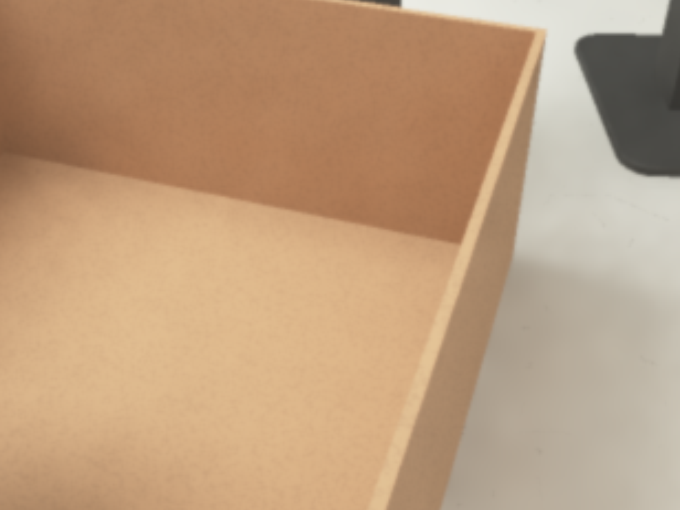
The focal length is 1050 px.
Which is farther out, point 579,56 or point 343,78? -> point 579,56
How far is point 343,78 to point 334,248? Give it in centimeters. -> 11.9 cm
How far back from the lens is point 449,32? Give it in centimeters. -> 62.5 cm
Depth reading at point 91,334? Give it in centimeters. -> 64.5 cm
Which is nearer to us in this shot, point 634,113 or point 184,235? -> point 184,235
